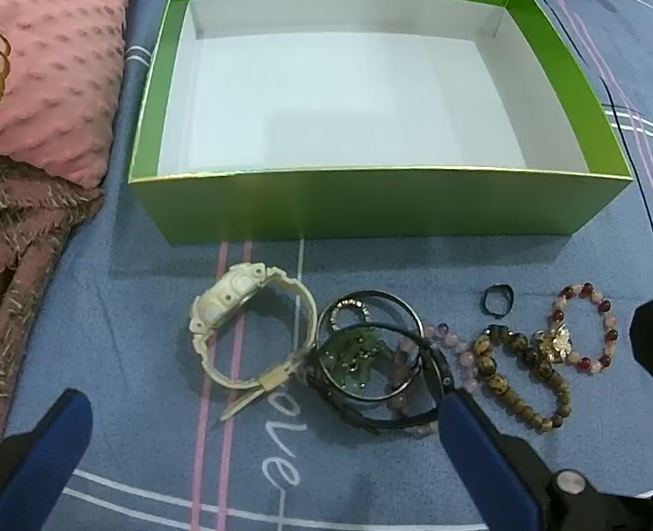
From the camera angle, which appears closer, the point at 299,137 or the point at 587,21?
the point at 299,137

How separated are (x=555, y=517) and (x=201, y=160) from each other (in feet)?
0.855

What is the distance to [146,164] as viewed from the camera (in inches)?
7.88

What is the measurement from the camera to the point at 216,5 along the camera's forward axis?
28.4cm

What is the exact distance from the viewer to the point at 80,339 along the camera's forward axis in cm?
21.8

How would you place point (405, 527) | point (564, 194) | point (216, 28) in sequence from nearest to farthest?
point (405, 527) < point (564, 194) < point (216, 28)

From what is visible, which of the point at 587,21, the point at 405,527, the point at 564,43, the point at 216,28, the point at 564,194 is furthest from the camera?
the point at 587,21

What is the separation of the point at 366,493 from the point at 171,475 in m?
0.102

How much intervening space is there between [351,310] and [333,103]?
0.490ft

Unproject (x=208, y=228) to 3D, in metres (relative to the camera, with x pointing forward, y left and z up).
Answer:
(0.229, 0.065, 0.021)

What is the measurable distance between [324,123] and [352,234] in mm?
86

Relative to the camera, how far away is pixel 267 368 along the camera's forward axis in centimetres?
21.3

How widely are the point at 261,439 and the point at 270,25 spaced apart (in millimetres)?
305

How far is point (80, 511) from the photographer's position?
176 mm

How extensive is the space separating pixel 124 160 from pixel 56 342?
13.2 centimetres

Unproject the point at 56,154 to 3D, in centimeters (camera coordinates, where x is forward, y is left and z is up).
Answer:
(22.0, 16.6, 7.1)

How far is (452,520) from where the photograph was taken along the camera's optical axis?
0.192 meters

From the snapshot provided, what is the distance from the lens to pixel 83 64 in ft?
0.741

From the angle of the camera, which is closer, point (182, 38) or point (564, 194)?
point (564, 194)

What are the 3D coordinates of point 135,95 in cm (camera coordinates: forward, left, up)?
(28.2, 14.1, 13.1)

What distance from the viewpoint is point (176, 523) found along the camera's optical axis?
0.182 m

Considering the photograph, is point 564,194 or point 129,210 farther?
point 129,210

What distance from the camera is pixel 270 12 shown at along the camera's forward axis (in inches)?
11.78
